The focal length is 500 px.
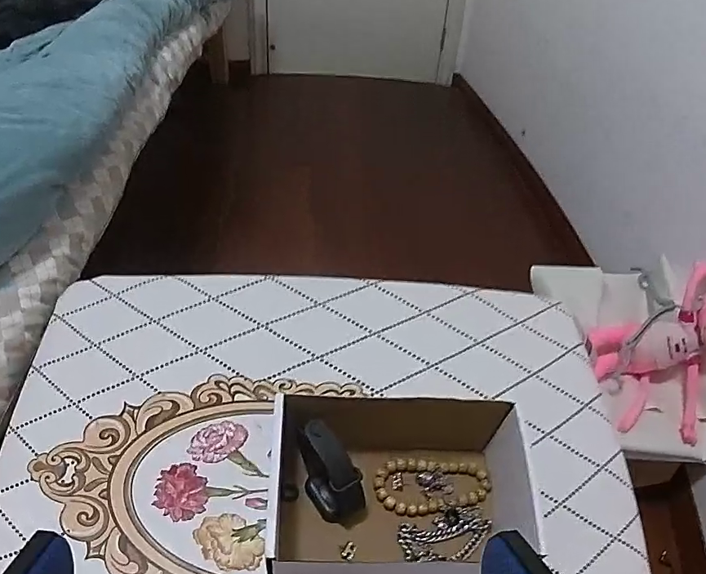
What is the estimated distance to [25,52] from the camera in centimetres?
90.7

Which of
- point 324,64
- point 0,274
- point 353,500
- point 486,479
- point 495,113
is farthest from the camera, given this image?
point 324,64

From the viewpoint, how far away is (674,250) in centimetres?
91.9

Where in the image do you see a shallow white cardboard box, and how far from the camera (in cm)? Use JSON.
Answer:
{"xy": [530, 479], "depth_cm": 30.9}

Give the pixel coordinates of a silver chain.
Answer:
(442,538)

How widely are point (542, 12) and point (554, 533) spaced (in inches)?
62.96

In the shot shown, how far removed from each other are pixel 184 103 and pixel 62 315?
1681mm

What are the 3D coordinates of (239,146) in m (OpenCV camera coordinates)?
(-0.364, -0.485, 1.626)

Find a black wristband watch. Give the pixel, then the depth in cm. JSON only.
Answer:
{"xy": [330, 473], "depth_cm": 31.6}

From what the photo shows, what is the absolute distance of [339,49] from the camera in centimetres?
212.7

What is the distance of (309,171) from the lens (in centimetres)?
154.4

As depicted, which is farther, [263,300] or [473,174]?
[473,174]

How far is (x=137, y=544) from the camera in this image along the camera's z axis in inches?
11.89

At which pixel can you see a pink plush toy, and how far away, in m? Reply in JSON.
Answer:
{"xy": [671, 340], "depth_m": 0.782}

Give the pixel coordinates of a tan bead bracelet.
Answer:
(432,483)

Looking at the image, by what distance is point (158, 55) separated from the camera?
1029 mm

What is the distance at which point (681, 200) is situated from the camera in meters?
0.89

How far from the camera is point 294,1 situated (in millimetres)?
1933

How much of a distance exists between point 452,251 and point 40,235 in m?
1.03

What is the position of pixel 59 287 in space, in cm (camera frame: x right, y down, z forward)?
(-33.7, -1.1, 51.4)

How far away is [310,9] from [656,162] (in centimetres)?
159.8
